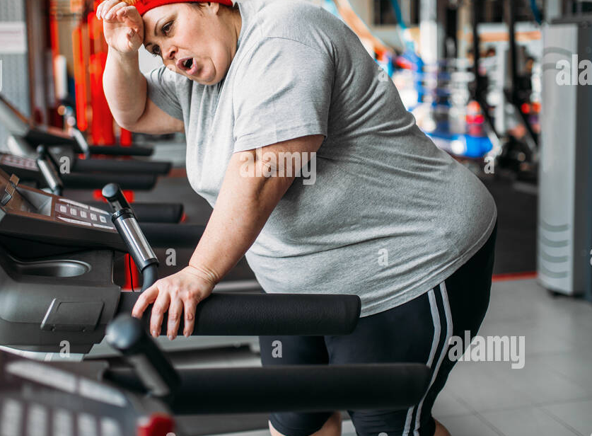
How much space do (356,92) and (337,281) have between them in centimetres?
33

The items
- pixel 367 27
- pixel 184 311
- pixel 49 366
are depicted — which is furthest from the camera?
pixel 367 27

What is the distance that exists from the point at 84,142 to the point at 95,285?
1.94 m

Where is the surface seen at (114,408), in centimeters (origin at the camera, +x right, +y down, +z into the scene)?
(-16, 16, 66)

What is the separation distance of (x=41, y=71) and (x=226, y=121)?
23.3ft

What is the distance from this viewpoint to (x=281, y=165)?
1120 mm

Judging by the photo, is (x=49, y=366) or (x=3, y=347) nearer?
(x=49, y=366)

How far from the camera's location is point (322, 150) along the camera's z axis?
1284 mm

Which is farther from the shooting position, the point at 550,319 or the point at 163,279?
the point at 550,319

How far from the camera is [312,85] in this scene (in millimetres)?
1132

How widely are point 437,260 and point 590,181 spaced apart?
2.90m

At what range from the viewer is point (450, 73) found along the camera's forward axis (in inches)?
393

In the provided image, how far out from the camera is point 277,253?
54.3 inches

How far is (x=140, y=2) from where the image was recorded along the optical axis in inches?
48.0

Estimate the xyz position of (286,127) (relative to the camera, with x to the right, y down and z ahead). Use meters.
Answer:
(-0.01, -0.13, 1.10)

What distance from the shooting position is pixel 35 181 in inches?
83.3

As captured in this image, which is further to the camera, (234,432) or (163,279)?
(234,432)

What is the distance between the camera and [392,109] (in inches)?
51.9

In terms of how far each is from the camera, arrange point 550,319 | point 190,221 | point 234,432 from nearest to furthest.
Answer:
point 234,432, point 550,319, point 190,221

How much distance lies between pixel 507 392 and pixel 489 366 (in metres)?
0.26

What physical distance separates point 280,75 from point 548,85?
327 centimetres

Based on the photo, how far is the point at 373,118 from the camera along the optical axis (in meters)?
1.29

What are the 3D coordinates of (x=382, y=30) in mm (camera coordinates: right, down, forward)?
(2261, -4928, 20018)
